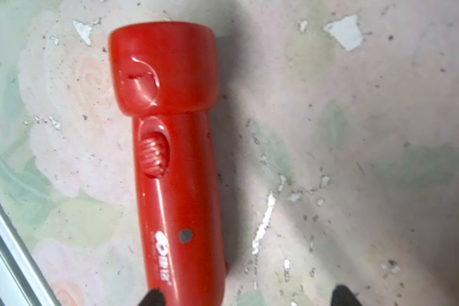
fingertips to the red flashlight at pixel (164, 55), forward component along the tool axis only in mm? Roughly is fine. 54
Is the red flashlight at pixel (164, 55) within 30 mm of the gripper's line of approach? No.
